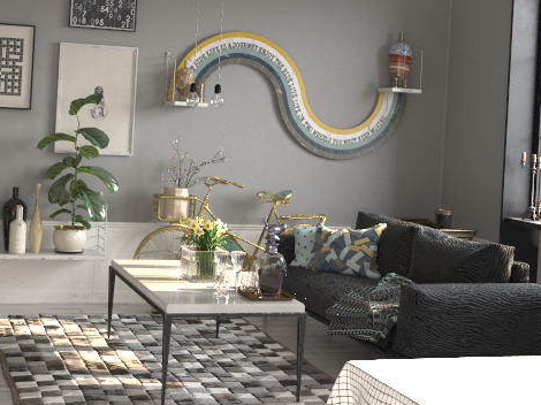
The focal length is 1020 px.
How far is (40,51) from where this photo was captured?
724cm

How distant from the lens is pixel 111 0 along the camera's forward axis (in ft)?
24.1

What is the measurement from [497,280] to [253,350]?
4.96 feet

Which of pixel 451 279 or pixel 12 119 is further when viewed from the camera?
pixel 12 119

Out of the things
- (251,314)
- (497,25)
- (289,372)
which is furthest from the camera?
(497,25)

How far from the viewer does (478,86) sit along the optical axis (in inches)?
311

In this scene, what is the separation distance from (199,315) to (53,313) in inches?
94.1

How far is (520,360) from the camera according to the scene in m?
2.95

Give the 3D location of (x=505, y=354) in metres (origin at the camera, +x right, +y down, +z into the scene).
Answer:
(1.25, 0.81, 5.58)

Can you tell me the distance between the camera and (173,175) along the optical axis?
7657 mm

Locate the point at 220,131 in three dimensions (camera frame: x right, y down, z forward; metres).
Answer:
(-0.38, -0.54, 7.75)

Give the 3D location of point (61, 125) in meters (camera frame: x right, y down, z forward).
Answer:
(-1.52, -0.55, 7.32)

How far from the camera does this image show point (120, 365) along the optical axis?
18.6ft

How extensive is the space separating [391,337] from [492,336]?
1.73ft

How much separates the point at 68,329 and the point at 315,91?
9.09ft

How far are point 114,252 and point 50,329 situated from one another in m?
1.18

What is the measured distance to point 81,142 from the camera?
24.2ft

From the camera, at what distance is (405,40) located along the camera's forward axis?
820 centimetres

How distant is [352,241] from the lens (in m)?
6.89

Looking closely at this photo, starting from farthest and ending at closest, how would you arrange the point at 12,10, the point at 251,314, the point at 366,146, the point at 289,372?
1. the point at 366,146
2. the point at 12,10
3. the point at 289,372
4. the point at 251,314

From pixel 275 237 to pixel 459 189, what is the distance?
3282 mm

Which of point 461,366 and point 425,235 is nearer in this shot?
point 461,366
